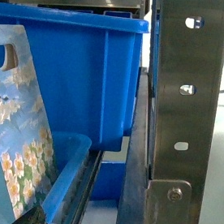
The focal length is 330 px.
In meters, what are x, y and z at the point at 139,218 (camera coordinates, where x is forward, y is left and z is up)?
(0.253, -0.021, -0.085)

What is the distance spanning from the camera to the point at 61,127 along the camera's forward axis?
426mm

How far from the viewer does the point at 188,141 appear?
0.26 meters

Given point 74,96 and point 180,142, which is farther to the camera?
point 74,96

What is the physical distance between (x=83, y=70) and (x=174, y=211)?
0.20m

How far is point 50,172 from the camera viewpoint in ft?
1.15

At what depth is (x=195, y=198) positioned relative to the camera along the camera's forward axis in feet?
0.92

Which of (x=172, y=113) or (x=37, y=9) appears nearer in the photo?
(x=172, y=113)

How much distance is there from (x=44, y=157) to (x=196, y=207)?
0.16 metres

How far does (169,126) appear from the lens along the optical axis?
25.6 centimetres

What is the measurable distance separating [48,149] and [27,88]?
7.0cm

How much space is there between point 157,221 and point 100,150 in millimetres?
168

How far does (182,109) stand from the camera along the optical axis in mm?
249

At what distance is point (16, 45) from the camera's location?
30.3 cm

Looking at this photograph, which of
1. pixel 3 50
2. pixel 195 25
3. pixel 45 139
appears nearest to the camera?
pixel 195 25

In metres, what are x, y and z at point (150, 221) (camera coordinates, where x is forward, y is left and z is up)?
(0.293, -0.035, -0.101)

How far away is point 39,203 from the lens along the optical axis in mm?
300
